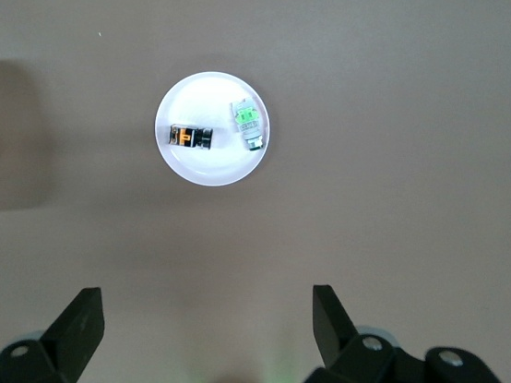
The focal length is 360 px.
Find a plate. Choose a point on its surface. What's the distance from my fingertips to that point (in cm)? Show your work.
Where the fingertips would meet: pixel (207, 293), depth: about 16.4 cm
Plate: pixel (198, 101), depth: about 57.4 cm
Forward = object depth - fingertip depth = 57.4 - 16.4 = 41.0 cm
Right of the fingertips: about -4.1 cm
Down from the fingertips: about -15.8 cm
Distance = sqrt(forward^2 + right^2 + down^2) = sqrt(41.0^2 + (-4.1)^2 + (-15.8)^2) = 44.1 cm
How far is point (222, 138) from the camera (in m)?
0.586
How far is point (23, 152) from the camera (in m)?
0.610
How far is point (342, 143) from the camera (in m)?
0.584
